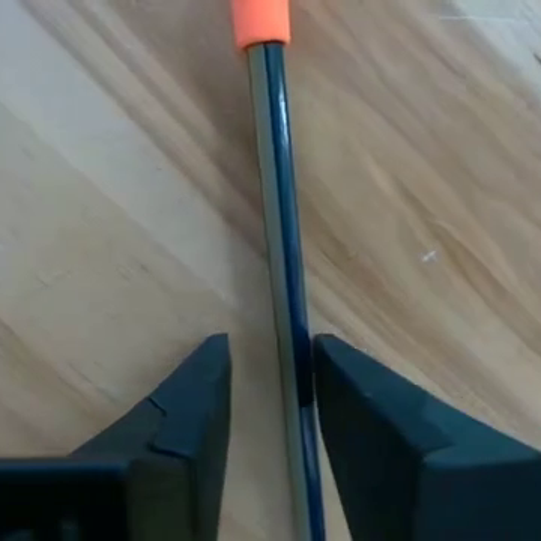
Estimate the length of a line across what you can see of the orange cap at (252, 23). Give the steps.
Actual size ≈ 1.0 cm
Opposite edges: (233, 25), (289, 22)
Apparent size = √((289 - 233)² + (25 - 22)²) = 56 px
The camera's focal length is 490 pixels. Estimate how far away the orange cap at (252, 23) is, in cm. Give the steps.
Depth = focal length · actual size / apparent size = 490 · 1.0 / 56 = 8.8 cm
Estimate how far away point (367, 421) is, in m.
0.076
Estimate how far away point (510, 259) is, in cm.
10.9
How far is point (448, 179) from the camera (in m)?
0.104
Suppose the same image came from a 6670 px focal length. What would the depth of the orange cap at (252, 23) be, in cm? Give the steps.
Depth = focal length · actual size / apparent size = 6670 · 1.0 / 56 = 119.1 cm
